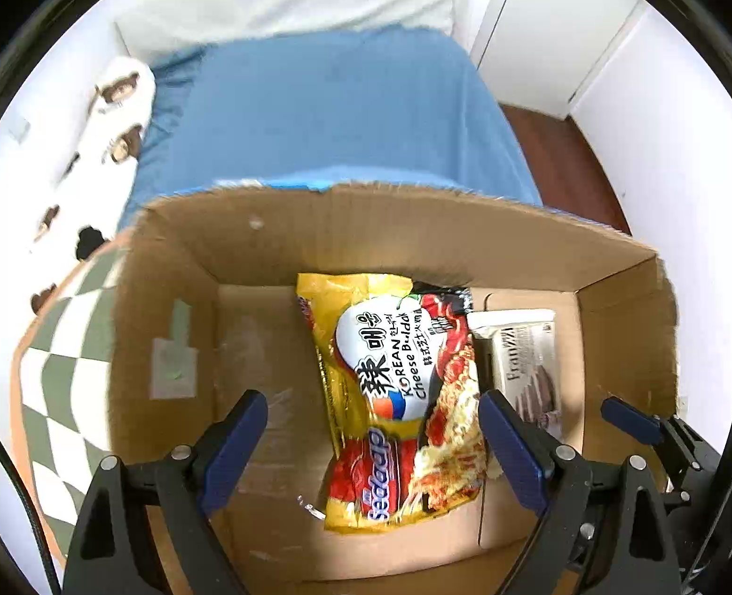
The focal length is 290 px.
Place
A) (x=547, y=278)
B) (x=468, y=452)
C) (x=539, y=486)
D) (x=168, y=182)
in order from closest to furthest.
1. (x=539, y=486)
2. (x=468, y=452)
3. (x=547, y=278)
4. (x=168, y=182)

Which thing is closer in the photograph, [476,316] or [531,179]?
[476,316]

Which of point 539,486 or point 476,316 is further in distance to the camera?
point 476,316

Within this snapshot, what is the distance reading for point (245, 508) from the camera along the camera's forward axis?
0.467 ft

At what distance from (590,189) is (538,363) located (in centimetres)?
183.1

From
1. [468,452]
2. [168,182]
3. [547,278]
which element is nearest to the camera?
[468,452]

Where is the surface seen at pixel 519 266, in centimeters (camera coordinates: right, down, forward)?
(10.1, -2.1, 16.9)

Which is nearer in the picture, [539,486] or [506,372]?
[539,486]

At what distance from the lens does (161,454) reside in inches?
3.58

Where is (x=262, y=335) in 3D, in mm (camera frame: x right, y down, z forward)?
(-66, 23, 172)

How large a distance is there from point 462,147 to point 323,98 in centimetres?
41.5

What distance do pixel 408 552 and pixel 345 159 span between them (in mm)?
711

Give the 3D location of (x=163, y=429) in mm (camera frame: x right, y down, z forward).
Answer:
(-93, 60, 98)

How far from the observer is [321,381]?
17.0 centimetres

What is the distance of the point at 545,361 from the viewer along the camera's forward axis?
0.168 m

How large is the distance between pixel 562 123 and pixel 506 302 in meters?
2.183

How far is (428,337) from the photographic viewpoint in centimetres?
15.9

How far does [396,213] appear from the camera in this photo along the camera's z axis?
0.112 m

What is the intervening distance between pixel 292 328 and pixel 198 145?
766 millimetres

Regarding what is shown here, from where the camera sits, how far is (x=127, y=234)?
0.255ft

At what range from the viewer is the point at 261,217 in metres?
0.106

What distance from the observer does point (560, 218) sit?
0.365 feet

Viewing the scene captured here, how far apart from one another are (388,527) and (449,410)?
0.274 feet
